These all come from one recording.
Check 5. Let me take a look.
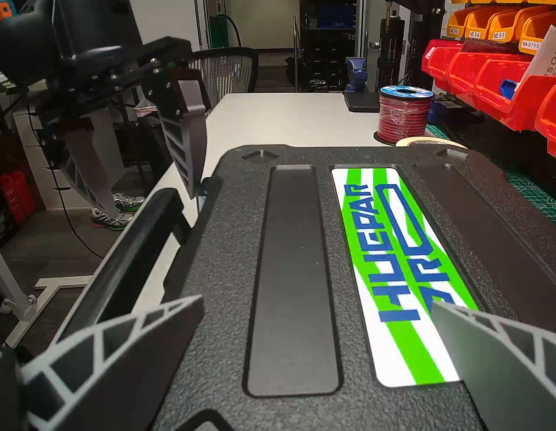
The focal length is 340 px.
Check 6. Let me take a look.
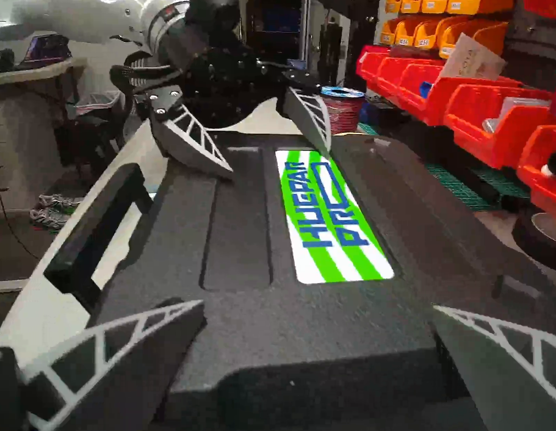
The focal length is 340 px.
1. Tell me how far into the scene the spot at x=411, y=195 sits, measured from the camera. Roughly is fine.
20 centimetres
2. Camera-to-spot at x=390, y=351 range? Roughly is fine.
11 centimetres
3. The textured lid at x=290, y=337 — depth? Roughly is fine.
11 centimetres
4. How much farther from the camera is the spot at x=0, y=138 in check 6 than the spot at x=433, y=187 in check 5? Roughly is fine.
167 centimetres
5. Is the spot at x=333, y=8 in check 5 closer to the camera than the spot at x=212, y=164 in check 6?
No
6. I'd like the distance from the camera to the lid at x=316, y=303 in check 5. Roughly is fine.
12 centimetres
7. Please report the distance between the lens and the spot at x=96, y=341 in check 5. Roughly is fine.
8 centimetres
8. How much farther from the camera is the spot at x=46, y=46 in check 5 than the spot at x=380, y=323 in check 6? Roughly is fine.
7 centimetres
